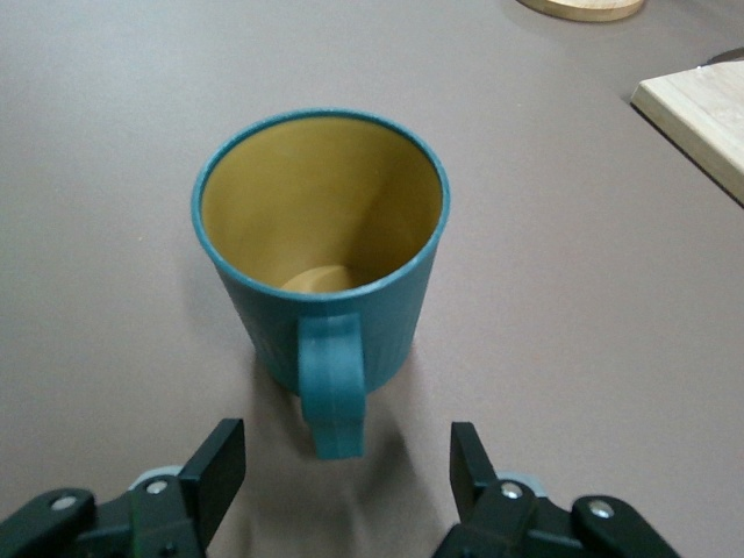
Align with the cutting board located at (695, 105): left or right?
Right.

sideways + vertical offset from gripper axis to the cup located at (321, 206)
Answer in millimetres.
Left: 14 millimetres, up: 93 millimetres.

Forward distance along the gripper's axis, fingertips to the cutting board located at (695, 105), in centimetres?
16.6 centimetres.

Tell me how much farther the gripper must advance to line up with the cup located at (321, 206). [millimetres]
46 millimetres.

